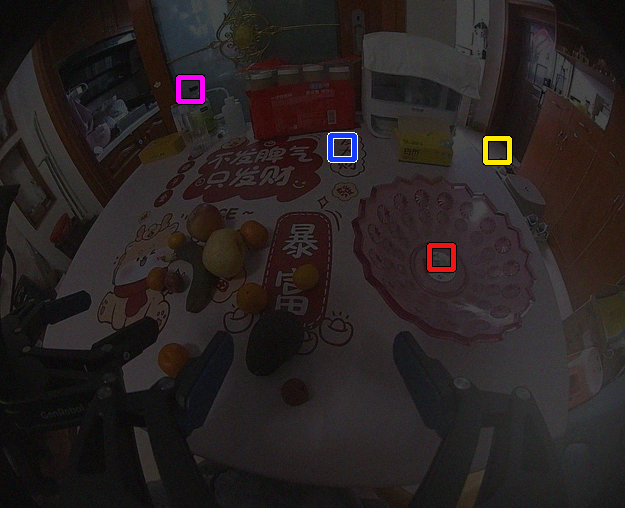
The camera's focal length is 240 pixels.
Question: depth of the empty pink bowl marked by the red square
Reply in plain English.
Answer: It's about 33.1 centimeters away.

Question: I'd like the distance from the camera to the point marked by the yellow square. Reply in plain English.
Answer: Roughly 190.7 centimeters.

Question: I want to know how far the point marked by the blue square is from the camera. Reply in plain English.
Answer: The point marked by the blue square sits about 53.2 centimeters away.

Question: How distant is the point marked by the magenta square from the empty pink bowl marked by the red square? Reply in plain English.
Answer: Best guess: 82.5 centimeters.

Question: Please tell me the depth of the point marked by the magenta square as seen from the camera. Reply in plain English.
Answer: About 52.0 centimeters from the camera.

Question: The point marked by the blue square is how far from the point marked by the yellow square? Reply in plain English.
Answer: Somewhere around 271.9 centimeters.

